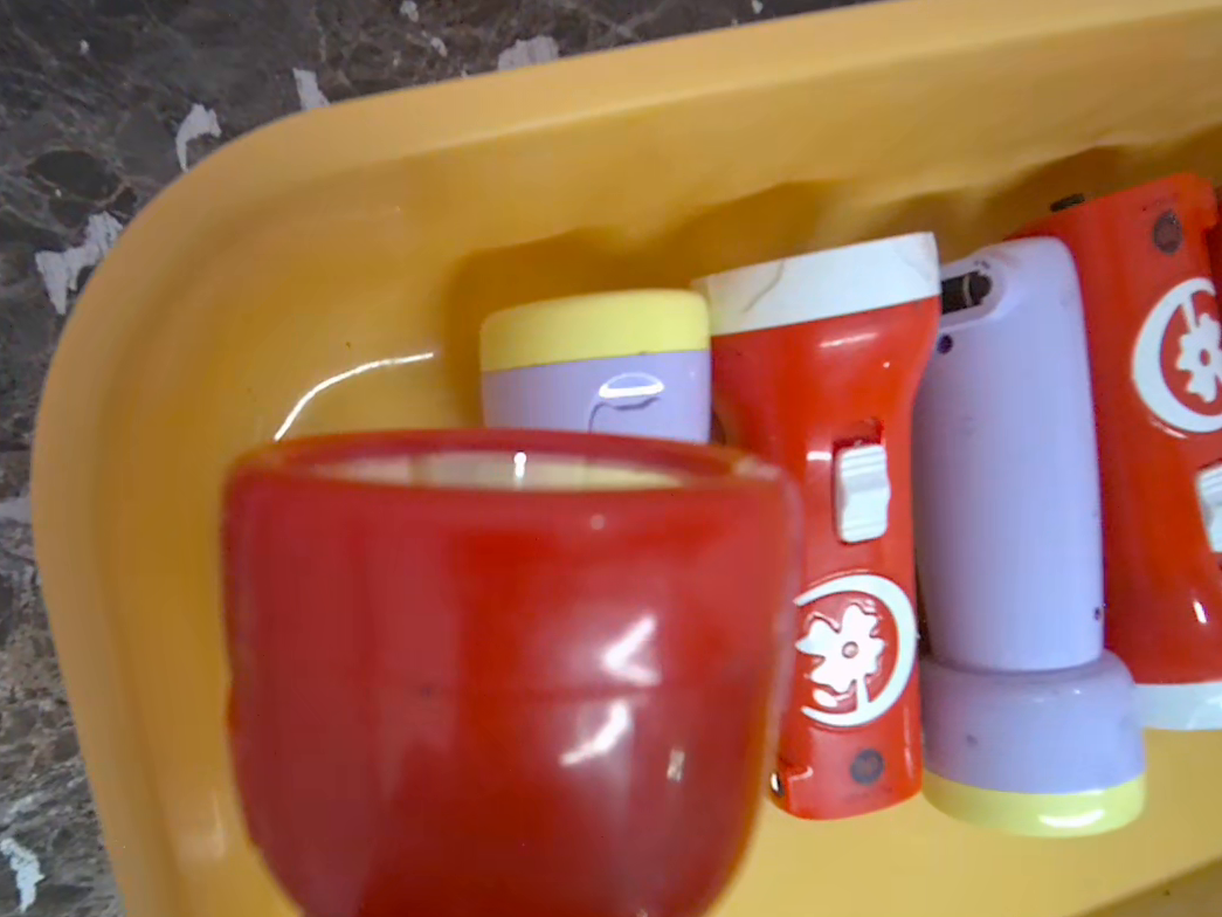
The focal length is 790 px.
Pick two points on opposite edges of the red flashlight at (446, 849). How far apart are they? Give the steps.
Physical size ~ 3.8 cm
Endpoints: (261, 849), (741, 849)
Size in pixels = 741 - 261 = 480 px
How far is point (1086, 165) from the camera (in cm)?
17.6
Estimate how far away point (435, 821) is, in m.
0.055
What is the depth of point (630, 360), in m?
0.140
